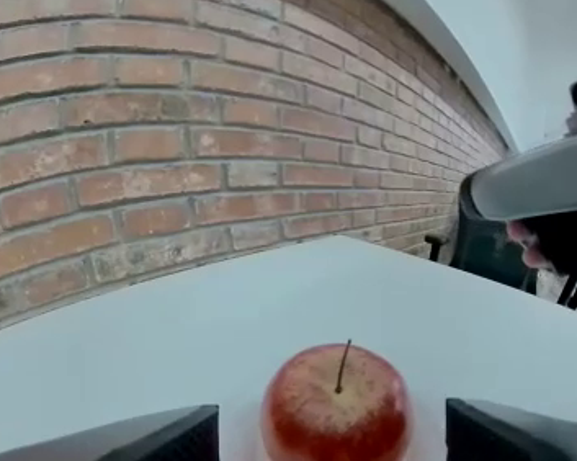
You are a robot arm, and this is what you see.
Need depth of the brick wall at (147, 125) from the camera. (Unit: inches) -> 14.5 in.
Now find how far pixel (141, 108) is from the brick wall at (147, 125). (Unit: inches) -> 1.1 in.
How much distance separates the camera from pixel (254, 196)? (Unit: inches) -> 19.6 in.
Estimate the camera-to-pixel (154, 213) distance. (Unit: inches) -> 15.5 in.
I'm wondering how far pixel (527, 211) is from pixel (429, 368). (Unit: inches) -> 6.9 in.
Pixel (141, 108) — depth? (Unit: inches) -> 14.1 in.
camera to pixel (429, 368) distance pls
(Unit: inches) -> 7.0 in.
